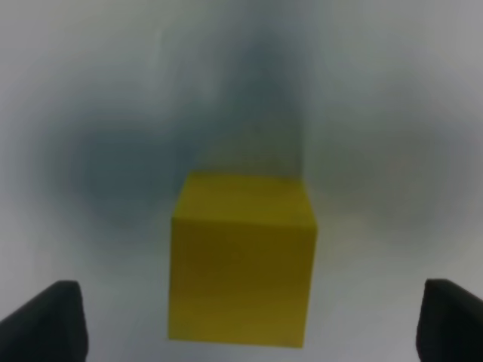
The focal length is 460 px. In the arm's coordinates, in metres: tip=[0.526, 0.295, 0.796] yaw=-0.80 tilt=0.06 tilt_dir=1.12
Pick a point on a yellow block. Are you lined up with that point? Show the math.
Yellow block: pixel (244, 230)
Where the gripper would land: (258, 290)
Error right in the image ~ -0.004 m
Error up in the image ~ 0.018 m
Image right, in the arm's axes = (cos(yaw), sin(yaw)) = (cos(-0.80), sin(-0.80)) = (0.697, -0.717)
Image up, in the arm's axes = (-sin(yaw), cos(yaw)) = (0.717, 0.697)
Move = error right * image right + error up * image up = -0.004 * (0.697, -0.717) + 0.018 * (0.717, 0.697) = (0.010, 0.015) m
New position = tip + move = (0.526, 0.295) + (0.010, 0.015) = (0.536, 0.310) m
Length of the move = sqrt(0.010**2 + 0.015**2) = 0.018 m
Lined up (within 0.02 m)? 0.018 < 0.02, so yes
